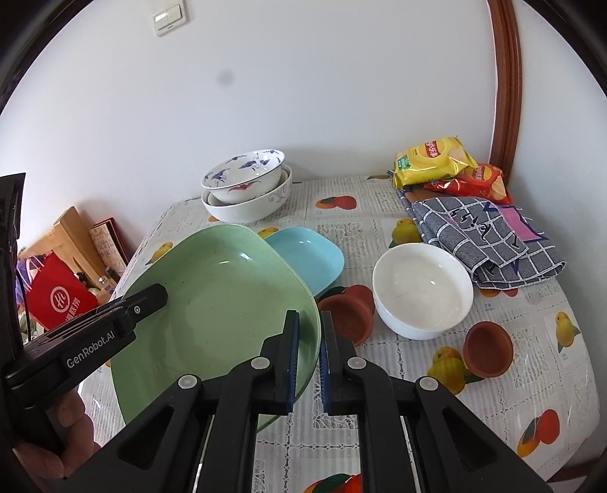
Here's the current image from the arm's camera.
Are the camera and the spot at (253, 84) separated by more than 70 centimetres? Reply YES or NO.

NO.

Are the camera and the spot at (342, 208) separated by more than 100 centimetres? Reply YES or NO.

NO.

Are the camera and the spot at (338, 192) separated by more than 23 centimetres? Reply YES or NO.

YES.

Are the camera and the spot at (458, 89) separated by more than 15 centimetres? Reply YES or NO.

YES.

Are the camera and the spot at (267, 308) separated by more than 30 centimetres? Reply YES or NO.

NO.

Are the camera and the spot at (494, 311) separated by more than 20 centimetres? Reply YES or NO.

YES.

